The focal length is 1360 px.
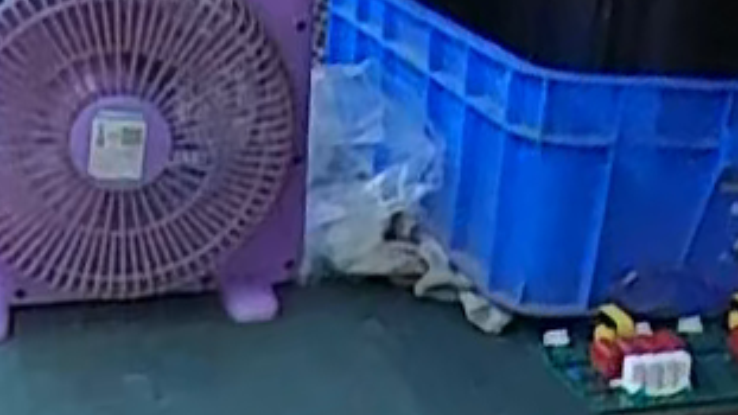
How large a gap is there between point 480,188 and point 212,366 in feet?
0.89

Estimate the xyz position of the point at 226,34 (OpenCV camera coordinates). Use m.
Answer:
(-0.106, -0.129, 1.021)

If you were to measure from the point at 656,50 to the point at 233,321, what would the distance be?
38.3cm

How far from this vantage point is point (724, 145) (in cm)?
104.8

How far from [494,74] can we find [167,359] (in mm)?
374

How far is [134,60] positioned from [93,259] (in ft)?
0.50

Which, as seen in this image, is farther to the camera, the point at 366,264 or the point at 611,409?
the point at 366,264

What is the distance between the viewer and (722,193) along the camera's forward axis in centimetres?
106.1

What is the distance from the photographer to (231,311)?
1062mm

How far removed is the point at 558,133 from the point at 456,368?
19.3 centimetres

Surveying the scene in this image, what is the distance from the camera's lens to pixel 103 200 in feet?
3.22

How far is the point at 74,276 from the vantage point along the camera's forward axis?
1009mm

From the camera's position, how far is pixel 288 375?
982mm

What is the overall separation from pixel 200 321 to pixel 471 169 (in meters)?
0.26

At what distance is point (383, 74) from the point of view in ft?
3.93

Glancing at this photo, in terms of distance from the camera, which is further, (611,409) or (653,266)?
(653,266)

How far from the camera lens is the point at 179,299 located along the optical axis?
104.4 cm

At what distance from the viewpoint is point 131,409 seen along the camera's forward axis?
0.91 m

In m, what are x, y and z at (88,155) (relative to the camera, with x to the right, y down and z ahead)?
(-0.196, -0.036, 0.955)

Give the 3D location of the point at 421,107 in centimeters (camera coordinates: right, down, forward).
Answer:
(4.6, -8.8, 120.8)
